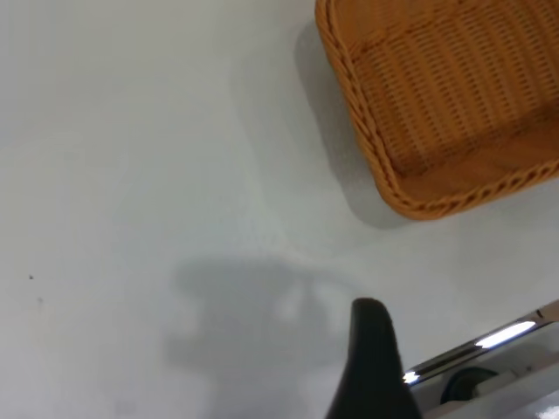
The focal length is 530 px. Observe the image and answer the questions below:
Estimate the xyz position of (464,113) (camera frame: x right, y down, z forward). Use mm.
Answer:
(154, -88, 464)

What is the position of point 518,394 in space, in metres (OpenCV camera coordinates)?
(0.355, 0.273, 0.823)

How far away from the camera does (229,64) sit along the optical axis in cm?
48.2

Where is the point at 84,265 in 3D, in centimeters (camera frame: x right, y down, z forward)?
(-16.9, 4.3, 45.4)

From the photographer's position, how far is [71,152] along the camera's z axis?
0.46 meters

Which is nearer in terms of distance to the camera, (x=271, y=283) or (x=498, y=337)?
(x=271, y=283)

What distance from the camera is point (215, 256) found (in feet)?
1.52

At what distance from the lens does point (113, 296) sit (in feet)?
1.49

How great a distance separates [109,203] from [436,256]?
28.9 cm

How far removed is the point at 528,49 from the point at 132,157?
357 mm

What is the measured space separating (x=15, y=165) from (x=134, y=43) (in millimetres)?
147

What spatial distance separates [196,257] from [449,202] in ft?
0.70

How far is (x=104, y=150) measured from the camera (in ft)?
1.53

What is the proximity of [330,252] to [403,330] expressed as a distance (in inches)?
3.61

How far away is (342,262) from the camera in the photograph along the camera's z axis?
470mm

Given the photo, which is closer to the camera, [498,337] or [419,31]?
[419,31]

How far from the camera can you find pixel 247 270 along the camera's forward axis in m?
0.46

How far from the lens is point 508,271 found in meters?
0.48

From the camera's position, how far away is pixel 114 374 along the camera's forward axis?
0.45 meters

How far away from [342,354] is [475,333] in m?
0.12

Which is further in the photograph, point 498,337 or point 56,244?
point 498,337
